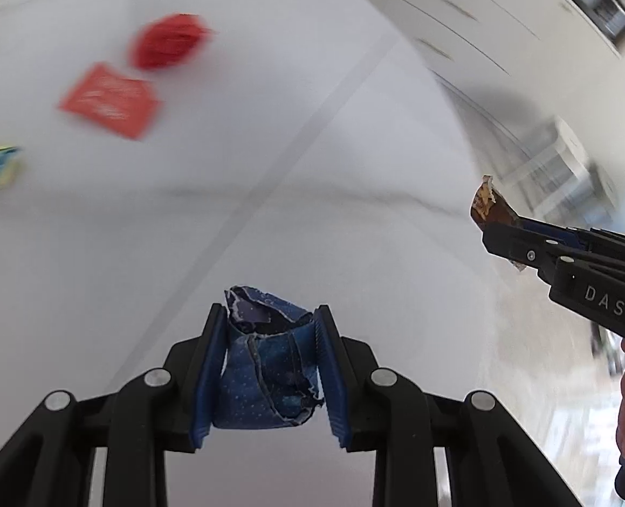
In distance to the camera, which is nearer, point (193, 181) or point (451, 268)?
point (193, 181)

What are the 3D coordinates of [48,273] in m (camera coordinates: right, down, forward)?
(-0.165, 0.015, 0.161)

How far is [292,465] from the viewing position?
171 millimetres

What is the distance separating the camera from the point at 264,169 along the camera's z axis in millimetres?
232

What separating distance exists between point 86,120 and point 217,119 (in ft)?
0.355

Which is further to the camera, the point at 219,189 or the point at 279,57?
the point at 279,57

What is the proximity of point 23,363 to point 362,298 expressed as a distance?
227mm

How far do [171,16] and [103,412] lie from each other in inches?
11.98

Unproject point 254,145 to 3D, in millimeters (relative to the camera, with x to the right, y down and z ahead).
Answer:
(-42, -81, 237)

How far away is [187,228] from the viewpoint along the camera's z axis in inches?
7.89

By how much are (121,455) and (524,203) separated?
192.1cm

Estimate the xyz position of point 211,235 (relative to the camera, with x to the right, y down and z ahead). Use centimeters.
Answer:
(-6.4, -1.2, 20.4)

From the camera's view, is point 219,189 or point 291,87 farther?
point 291,87

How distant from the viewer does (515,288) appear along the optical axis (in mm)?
1292

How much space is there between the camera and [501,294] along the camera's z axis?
1.248m

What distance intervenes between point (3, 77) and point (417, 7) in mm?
1812

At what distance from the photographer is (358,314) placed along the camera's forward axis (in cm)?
21.6

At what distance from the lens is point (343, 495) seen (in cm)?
17.3

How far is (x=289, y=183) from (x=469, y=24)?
173.4 cm

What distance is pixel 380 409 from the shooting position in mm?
73

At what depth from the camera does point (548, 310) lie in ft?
4.389

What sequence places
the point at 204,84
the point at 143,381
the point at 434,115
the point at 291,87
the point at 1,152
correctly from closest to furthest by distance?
the point at 143,381
the point at 1,152
the point at 204,84
the point at 291,87
the point at 434,115

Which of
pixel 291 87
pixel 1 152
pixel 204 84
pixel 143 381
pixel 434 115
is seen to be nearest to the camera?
pixel 143 381
